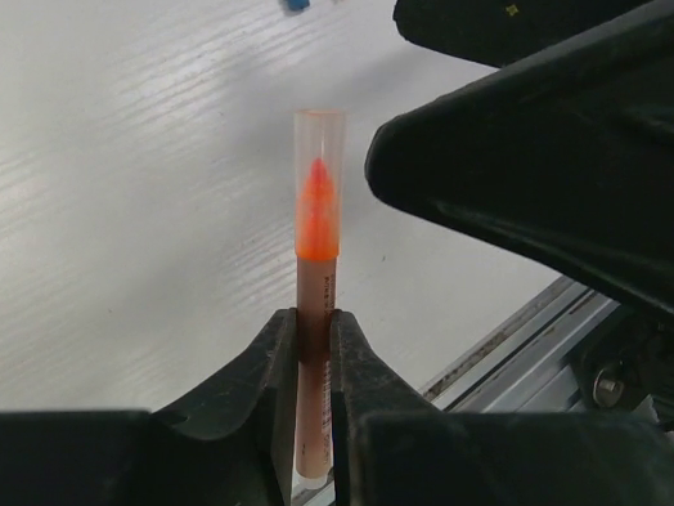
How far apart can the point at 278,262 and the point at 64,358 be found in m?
0.100

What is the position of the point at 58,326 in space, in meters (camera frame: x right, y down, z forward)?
(-0.113, 0.030, 0.202)

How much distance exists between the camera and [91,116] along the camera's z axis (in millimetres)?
202

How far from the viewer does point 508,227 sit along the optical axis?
0.077 metres

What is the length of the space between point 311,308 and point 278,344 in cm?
3.2

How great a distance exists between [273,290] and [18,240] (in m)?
0.107

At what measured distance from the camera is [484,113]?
70 millimetres

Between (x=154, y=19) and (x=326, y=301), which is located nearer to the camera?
(x=326, y=301)

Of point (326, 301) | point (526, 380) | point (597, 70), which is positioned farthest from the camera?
point (526, 380)

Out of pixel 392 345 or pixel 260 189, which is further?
pixel 392 345

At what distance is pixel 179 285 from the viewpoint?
0.728 ft

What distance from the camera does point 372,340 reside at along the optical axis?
0.268 meters

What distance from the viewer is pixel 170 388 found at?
0.733ft

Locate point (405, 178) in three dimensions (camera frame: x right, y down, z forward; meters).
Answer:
(0.010, -0.011, 0.077)

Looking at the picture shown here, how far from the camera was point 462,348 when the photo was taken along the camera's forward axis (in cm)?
29.5

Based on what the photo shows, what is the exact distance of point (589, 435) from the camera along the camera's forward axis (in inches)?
1.28

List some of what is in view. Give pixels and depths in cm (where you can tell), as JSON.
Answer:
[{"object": "orange marker", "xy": [313, 286], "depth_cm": 14.0}, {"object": "clear cap", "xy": [319, 142]}]

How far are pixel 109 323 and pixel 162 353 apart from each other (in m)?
0.026
